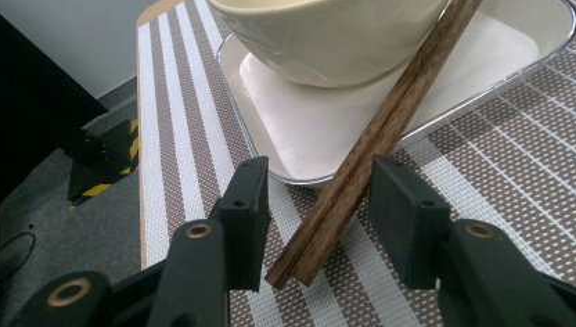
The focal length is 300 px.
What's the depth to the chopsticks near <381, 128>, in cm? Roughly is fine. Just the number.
11
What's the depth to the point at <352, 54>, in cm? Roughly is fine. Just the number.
13
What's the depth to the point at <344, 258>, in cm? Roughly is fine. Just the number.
12
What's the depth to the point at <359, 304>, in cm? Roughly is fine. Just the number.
11
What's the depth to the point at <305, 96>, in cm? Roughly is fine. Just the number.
17
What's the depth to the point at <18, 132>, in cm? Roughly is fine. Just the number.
113
